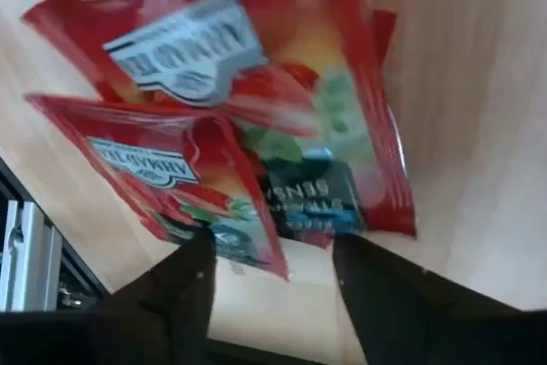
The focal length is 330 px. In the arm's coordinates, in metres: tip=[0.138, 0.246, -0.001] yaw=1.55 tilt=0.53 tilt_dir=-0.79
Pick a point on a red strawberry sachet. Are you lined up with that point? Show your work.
Red strawberry sachet: at (165, 153)
Going straight down, the gripper lands at: (282, 225)
Gap right in the image ≈ -0.027 m
Gap up in the image ≈ 0.037 m
Image right, in the arm's axes = (cos(yaw), sin(yaw)) = (cos(1.55), sin(1.55)) = (0.021, 1.000)
Image up, in the arm's axes = (-sin(yaw), cos(yaw)) = (-1.000, 0.021)
Move = gap right × image right + gap up × image up = -0.027 × (0.021, 1.000) + 0.037 × (-1.000, 0.021) = (-0.038, -0.026) m
Goal = tip + move = (0.138, 0.246) + (-0.038, -0.026) = (0.100, 0.220) m
Distance to move = √((-0.038)² + (-0.026)²) = 0.046 m
Lined up (within 0.02 m)? 0.046 ≥ 0.02, so no
